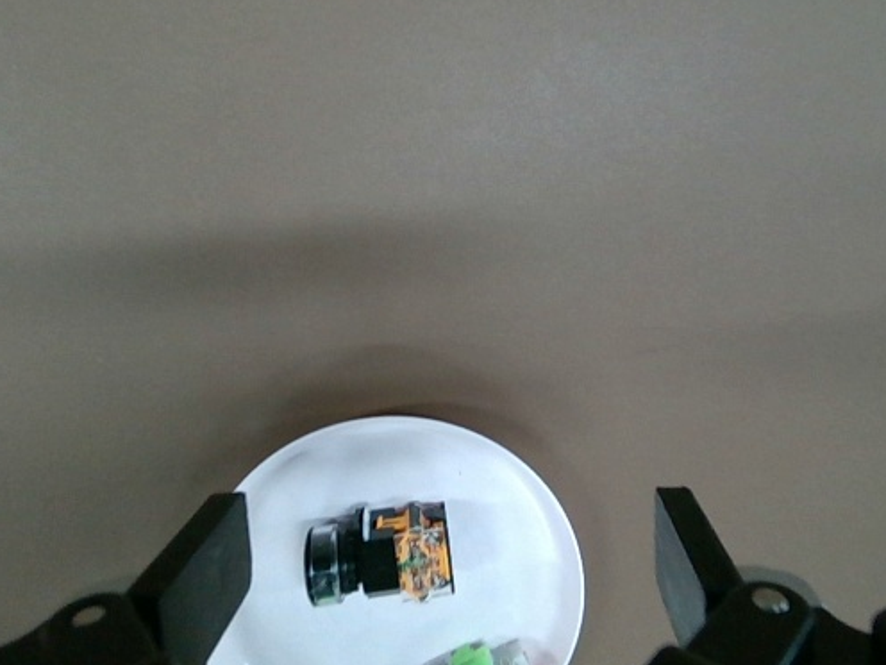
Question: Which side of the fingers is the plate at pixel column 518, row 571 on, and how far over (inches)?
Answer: 0.9 to the right

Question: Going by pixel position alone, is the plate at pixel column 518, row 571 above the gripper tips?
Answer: no

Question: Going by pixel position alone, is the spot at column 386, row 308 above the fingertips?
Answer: yes

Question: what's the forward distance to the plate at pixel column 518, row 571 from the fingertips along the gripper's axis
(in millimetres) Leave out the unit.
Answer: 171

